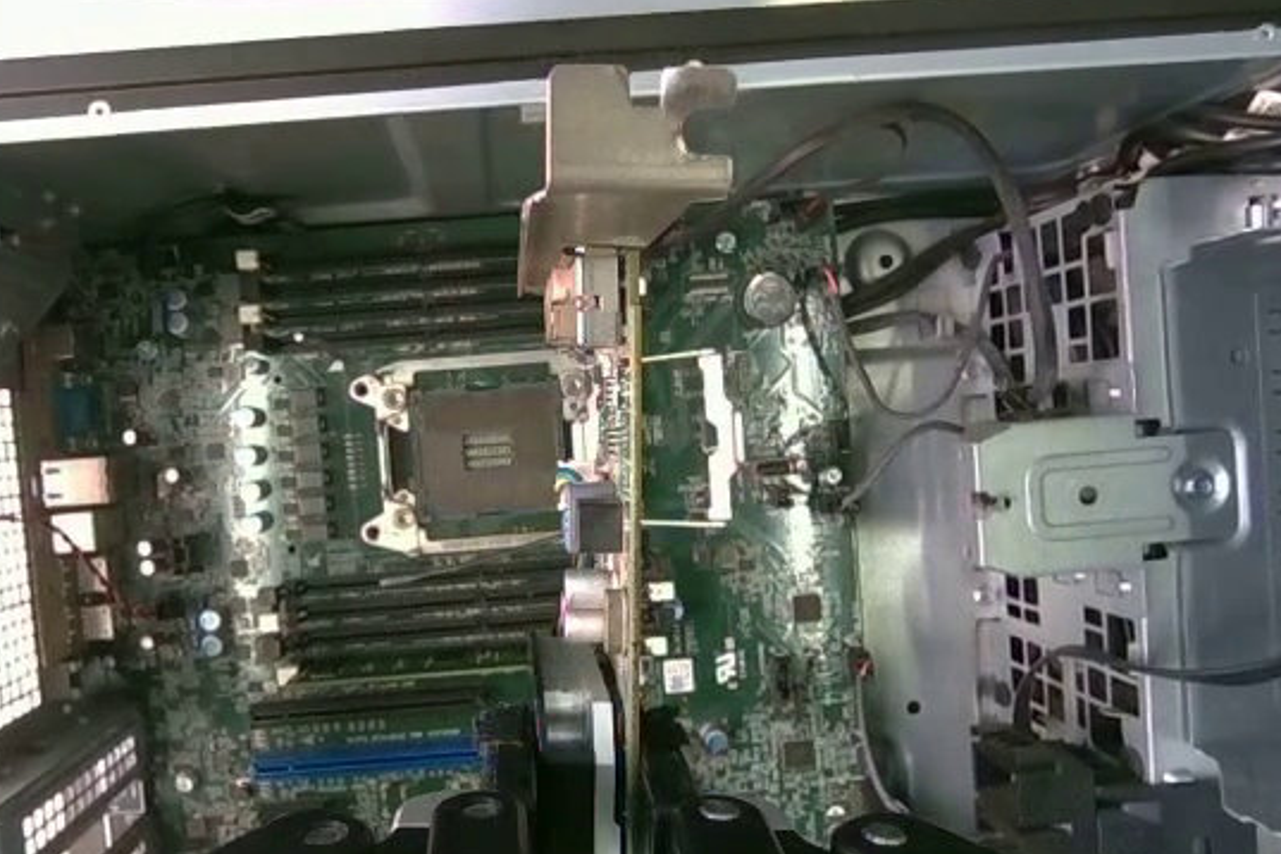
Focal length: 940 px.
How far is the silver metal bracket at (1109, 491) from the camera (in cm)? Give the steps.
True size ≈ 8.4 cm
Opposite edges: (974, 503), (1233, 482)
Size in the image = √((1233 - 974)² + (503 - 482)²) = 260 px
Depth = focal length · true size / size in the image = 940 · 8.4 / 260 = 30.4 cm
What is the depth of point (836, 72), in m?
0.220
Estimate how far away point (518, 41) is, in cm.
21.7
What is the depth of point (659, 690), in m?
0.373
